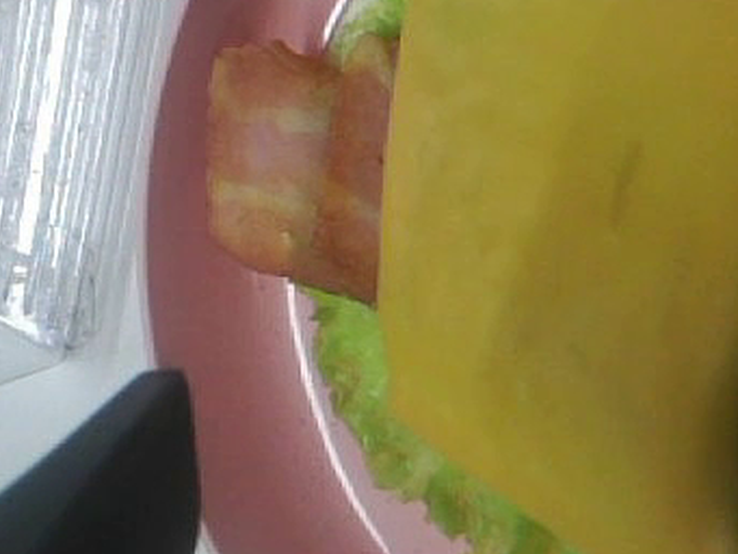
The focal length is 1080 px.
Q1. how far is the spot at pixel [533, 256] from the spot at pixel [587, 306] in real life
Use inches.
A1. Roughly 0.4 inches.

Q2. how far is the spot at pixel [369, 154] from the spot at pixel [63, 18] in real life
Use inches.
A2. Roughly 5.5 inches.

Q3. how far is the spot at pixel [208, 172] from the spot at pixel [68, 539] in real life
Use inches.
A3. Roughly 5.7 inches.

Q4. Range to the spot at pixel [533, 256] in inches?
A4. Somewhere near 5.2 inches.

